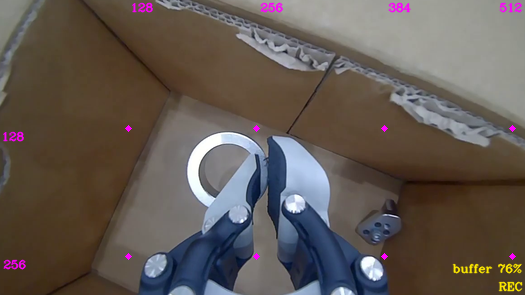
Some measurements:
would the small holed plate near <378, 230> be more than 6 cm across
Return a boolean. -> false
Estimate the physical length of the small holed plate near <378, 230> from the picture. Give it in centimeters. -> 4.6 cm
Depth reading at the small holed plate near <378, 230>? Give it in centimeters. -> 21.8 cm
